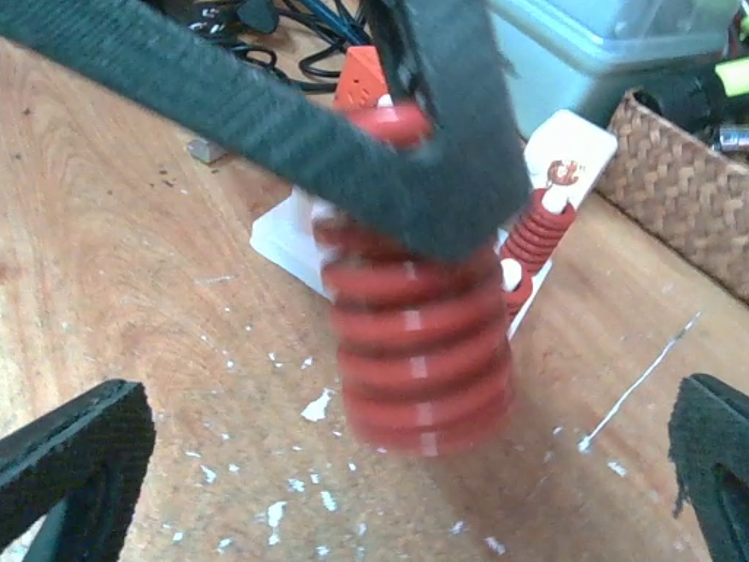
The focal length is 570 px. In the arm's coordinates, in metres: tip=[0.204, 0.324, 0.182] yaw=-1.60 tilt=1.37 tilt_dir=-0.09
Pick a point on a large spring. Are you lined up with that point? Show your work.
Large spring: at (418, 321)
Spot straight below the gripper: (410, 404)
Error right in the picture: about -0.006 m
Error up in the picture: about -0.002 m
Picture right, in the arm's axes = (cos(yaw), sin(yaw)) = (cos(-1.60), sin(-1.60)) = (-0.029, -1.000)
Picture up, in the arm's axes = (-sin(yaw), cos(yaw)) = (1.000, -0.029)
Move = error right * picture right + error up * picture up = -0.006 * (-0.029, -1.000) + (-0.002) * (1.000, -0.029) = (-0.002, 0.006) m
New position = tip + move = (0.204, 0.324) + (-0.002, 0.006) = (0.202, 0.330) m
Distance to move = sqrt((-0.002)^2 + 0.006^2) = 0.006 m
Lined up (within 0.02 m)? 0.006 < 0.02, so yes
